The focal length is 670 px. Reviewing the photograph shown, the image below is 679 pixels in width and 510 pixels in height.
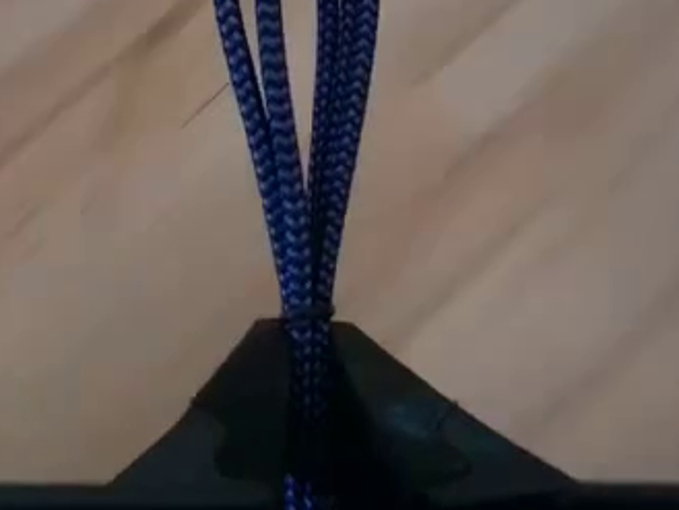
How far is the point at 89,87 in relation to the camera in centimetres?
18.7

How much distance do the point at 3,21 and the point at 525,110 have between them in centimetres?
15.8

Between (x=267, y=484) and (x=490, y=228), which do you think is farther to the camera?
(x=490, y=228)

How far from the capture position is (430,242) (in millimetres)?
185

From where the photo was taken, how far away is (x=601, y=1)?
0.214m

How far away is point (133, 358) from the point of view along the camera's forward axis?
0.167m

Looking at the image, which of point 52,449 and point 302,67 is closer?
point 52,449

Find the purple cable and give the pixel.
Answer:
[296, 96]

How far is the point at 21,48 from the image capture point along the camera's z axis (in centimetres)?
18.8

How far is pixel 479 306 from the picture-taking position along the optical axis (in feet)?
0.597

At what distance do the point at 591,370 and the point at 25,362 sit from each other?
5.72 inches

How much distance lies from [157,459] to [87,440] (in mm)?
112

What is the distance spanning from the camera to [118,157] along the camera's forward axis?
7.17 inches

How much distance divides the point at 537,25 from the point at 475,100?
0.033 metres

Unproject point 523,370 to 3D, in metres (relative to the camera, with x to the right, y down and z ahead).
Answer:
(0.046, 0.029, 0.178)

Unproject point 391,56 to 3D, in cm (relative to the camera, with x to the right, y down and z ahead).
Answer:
(1.5, -5.9, 20.1)

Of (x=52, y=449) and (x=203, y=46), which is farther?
(x=203, y=46)

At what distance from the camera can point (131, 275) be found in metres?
0.173
